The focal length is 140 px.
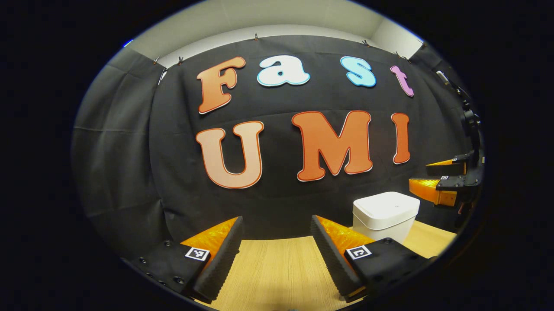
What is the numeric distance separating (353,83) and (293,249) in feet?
2.897

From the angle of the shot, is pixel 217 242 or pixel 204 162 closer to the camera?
pixel 217 242

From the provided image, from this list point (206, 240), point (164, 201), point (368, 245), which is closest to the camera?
point (368, 245)

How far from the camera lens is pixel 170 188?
46.9 cm

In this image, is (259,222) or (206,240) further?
(259,222)

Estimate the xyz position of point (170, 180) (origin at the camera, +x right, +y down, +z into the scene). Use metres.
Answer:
(-0.465, 0.112, 0.476)

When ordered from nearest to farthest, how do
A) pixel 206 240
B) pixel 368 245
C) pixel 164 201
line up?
pixel 368 245
pixel 206 240
pixel 164 201

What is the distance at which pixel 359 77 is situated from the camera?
450mm

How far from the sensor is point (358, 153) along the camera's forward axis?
497 mm

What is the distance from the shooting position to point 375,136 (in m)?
0.468

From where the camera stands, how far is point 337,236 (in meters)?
0.090

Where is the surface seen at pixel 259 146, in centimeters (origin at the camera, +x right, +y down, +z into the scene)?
(-6.4, -5.3, 52.2)

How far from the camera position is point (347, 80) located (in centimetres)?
46.9

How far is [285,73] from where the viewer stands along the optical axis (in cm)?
48.4

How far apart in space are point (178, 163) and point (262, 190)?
0.398 meters

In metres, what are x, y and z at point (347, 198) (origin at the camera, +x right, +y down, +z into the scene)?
(0.319, 0.205, 0.536)

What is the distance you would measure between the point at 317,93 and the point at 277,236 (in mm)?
744

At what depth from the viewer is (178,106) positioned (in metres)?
0.505

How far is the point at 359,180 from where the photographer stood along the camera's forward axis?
0.519 meters

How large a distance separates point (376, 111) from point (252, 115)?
532 millimetres

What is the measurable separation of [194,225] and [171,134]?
492 millimetres

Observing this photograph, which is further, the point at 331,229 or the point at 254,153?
the point at 254,153

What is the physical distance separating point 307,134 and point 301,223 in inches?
17.22
